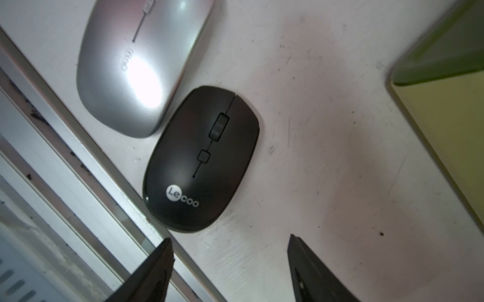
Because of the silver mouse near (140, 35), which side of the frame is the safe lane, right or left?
right

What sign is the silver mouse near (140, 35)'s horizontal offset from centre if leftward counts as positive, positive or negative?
positive

